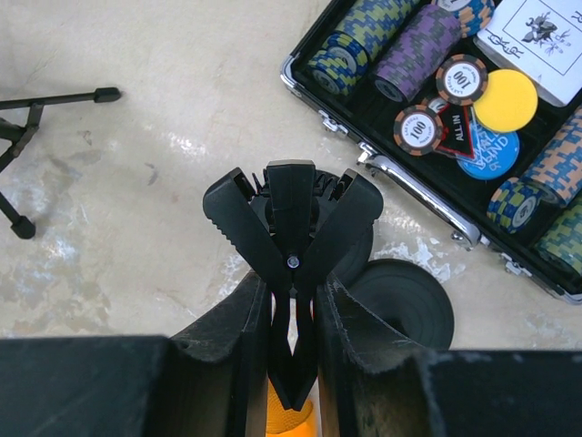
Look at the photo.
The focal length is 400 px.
The range from the camera to the point at <217, 209> is 12 cm.
Between the point at <561, 45> and the point at <177, 317>, the distance is 39 cm.
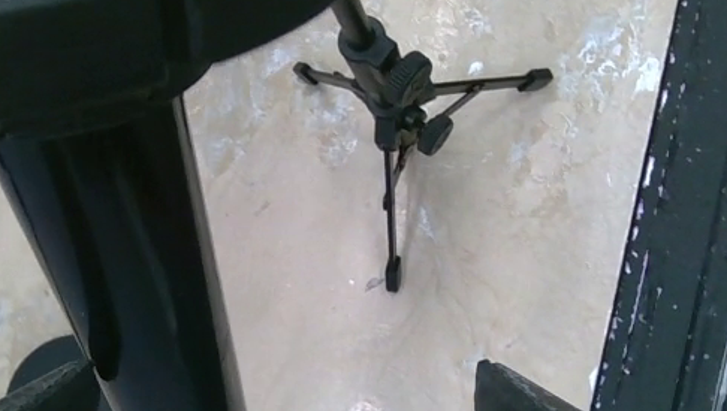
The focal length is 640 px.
The range from the camera to the point at <572, 35> is 42 cm.
Between the point at <681, 123> and the point at <482, 87>, the distance is 12 cm.
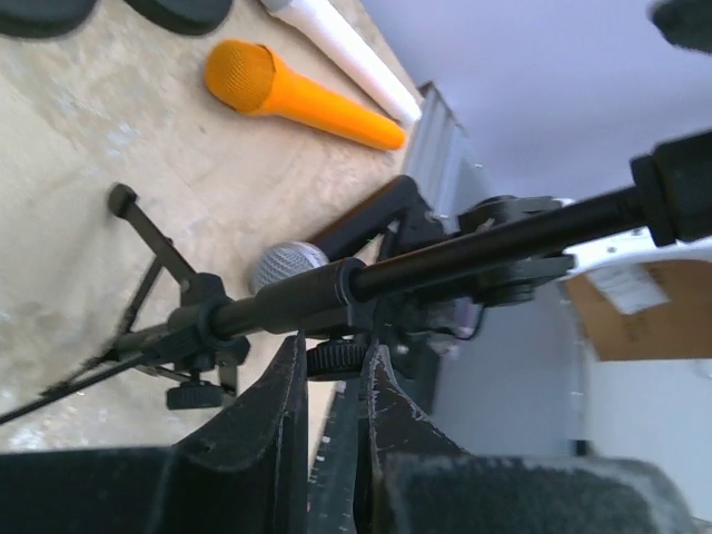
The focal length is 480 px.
The range from the camera to the point at <67, 444> is 23 cm.
Between the point at <229, 61> and the point at <67, 444>, the distance is 25 cm.
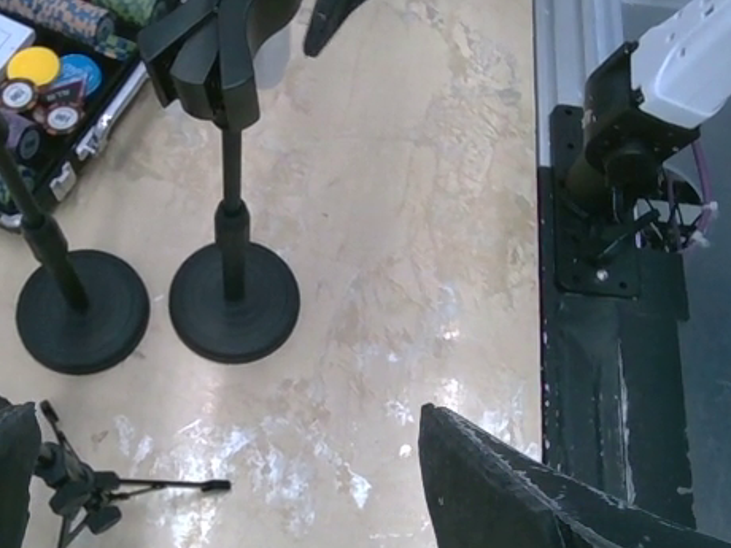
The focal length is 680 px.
The range from the camera to the point at <391, 88> is 70 cm.
Between the point at <676, 380> and the point at <197, 299>, the distance is 40 cm.
